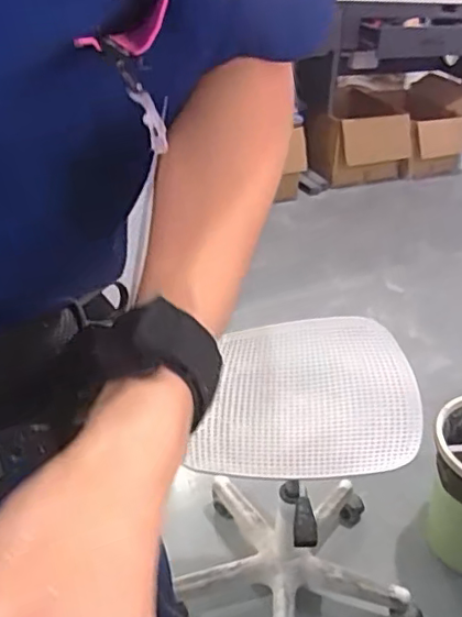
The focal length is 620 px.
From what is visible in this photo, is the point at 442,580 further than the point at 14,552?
Yes

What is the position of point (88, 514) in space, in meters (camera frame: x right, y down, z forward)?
(-0.045, 0.067, 0.209)

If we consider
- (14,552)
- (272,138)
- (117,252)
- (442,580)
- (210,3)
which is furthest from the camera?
(442,580)

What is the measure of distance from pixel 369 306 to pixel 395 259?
0.873 feet

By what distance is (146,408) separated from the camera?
0.232 meters

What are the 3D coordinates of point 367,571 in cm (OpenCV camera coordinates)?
(29.8, 56.8, 129.8)

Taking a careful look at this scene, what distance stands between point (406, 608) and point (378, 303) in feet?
3.903

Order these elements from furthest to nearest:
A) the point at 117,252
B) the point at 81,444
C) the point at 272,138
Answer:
the point at 117,252, the point at 272,138, the point at 81,444

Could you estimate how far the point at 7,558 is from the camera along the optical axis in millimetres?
199

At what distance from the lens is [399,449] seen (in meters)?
0.845

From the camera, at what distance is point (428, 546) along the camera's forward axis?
1.307m

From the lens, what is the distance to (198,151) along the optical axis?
30.0 centimetres

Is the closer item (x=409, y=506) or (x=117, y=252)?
(x=117, y=252)

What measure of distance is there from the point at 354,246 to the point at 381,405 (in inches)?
59.19

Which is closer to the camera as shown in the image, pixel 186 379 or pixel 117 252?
pixel 186 379

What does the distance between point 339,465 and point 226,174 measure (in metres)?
0.649

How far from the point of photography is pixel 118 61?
0.254 meters

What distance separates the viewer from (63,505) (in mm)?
209

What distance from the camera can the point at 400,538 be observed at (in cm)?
131.5

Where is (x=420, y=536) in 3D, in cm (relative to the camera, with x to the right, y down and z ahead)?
(42.1, 50.3, 131.6)

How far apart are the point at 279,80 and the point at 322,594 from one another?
1.127 metres

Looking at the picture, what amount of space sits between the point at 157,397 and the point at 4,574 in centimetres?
7.4

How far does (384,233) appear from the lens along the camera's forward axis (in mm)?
2408
